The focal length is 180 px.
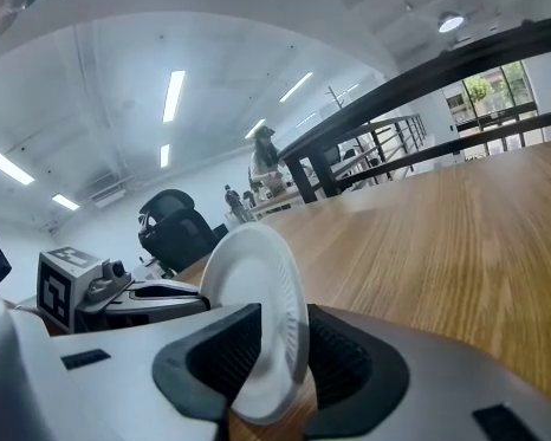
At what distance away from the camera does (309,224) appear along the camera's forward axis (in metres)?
0.48

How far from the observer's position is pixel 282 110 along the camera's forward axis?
18.888 ft

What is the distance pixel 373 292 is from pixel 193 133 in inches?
237.35

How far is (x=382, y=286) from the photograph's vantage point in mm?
163

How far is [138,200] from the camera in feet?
15.71

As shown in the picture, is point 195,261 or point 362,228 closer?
point 362,228

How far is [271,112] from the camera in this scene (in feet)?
19.27

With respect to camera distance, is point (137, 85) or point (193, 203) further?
point (137, 85)

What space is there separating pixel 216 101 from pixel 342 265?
5.40 metres

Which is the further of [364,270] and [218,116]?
[218,116]

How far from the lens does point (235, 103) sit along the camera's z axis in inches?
186.23

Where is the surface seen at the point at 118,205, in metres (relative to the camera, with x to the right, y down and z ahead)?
(-4.772, -0.449, 4.448)

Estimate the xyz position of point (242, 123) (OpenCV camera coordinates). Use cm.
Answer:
(-120.7, -353.3, 598.0)

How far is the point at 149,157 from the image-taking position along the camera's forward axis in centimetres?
452.4

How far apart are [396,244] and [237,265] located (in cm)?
20.5

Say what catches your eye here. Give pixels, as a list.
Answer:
- container (255, 296)

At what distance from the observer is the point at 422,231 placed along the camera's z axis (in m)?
0.20

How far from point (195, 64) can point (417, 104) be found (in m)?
6.71
